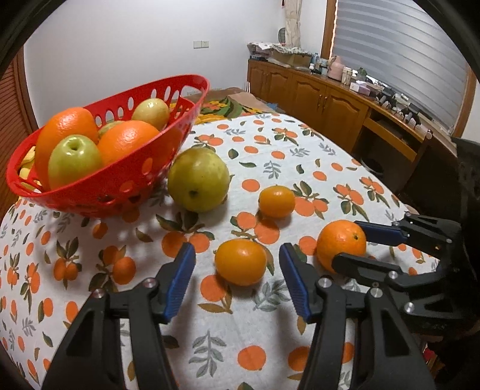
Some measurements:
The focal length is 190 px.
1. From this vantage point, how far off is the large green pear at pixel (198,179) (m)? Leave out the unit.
0.145
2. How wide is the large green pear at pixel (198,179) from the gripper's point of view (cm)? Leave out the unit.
5.6
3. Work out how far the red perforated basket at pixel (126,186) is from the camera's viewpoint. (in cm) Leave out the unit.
11.7
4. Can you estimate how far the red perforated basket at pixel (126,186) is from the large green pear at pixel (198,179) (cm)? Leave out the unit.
5.8
